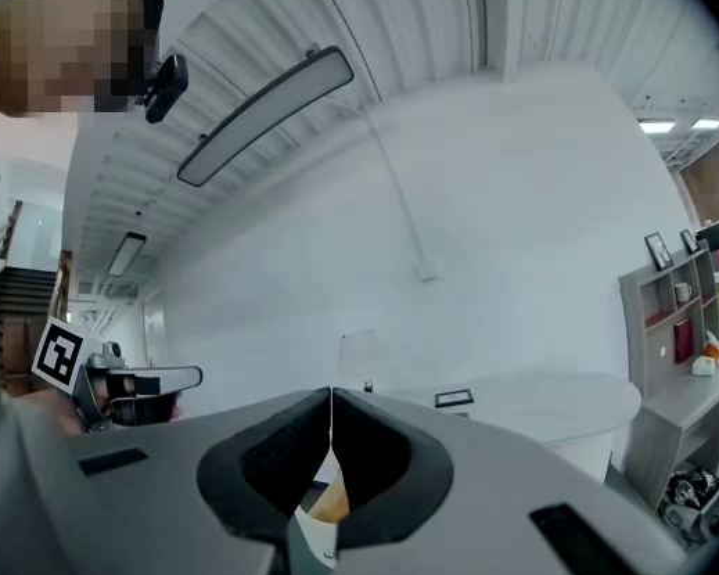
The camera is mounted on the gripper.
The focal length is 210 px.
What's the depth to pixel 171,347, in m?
Roughly 1.916 meters.
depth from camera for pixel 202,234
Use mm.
It's 1790 millimeters away.
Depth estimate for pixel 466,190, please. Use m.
The depth is 1.011 meters.
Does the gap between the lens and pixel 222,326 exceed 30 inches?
yes
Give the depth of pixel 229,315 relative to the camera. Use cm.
It's 153.3 centimeters away.
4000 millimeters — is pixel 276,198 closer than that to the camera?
yes
